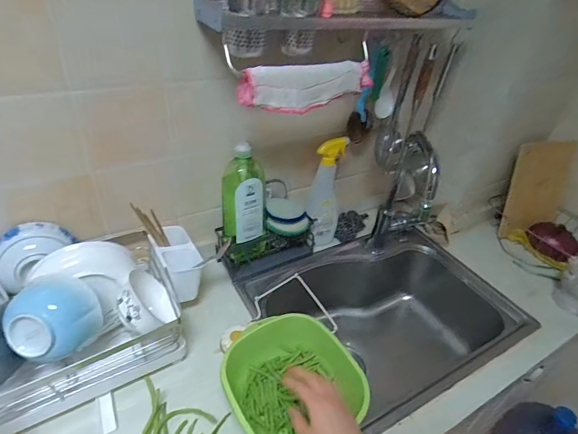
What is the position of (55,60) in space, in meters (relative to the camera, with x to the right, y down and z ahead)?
(-0.375, -0.252, 0.592)

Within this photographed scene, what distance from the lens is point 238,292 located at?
827 mm

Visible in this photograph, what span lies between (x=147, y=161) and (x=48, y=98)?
194mm

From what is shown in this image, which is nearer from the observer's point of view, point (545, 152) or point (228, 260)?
point (228, 260)

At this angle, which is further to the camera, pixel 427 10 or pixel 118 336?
pixel 427 10

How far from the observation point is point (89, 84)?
2.078ft

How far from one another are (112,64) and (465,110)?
2.698 feet

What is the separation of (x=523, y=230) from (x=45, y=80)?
1163 mm

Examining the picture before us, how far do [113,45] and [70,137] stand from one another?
0.583 feet

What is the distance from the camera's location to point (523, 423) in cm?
115.3

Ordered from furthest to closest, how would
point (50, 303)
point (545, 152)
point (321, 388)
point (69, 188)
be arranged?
1. point (545, 152)
2. point (69, 188)
3. point (50, 303)
4. point (321, 388)

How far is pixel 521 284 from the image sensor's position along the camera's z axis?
0.96 m

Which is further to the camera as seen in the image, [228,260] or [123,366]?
[228,260]

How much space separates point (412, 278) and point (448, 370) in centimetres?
26.1

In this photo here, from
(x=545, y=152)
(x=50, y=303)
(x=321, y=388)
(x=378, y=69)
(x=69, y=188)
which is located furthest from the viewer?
(x=545, y=152)

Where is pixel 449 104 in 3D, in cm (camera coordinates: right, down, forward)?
(43.0, -30.2, 98.7)

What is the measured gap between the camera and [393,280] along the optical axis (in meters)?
1.11

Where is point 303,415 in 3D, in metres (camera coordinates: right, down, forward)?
(0.018, 0.248, 0.462)

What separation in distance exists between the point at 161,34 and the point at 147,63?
0.187 ft

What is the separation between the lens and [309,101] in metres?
0.65

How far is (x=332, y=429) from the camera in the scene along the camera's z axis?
0.44 metres

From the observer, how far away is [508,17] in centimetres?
83.8

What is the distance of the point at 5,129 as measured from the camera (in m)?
0.59
